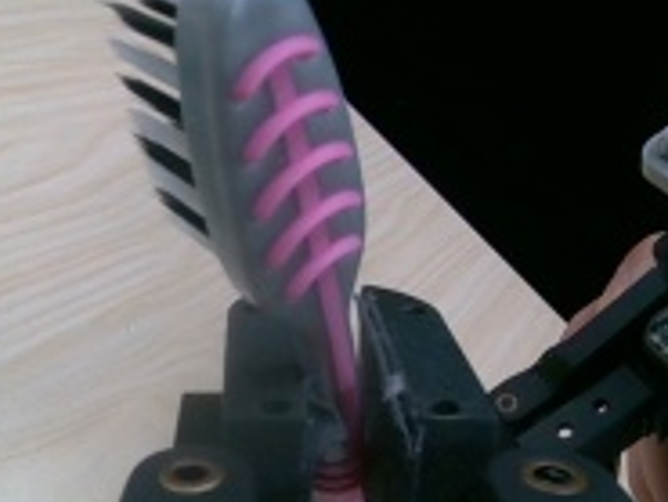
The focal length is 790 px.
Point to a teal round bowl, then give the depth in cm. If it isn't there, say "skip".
skip
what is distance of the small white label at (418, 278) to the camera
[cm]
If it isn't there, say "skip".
skip
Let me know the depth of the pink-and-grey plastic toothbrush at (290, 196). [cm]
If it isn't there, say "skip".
Approx. 9.1 centimeters
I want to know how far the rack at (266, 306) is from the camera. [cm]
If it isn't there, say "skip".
skip
